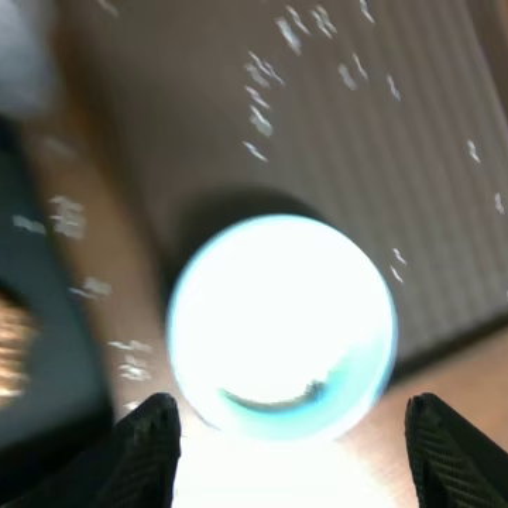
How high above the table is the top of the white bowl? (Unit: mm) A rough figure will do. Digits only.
49
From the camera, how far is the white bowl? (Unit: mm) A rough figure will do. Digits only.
279
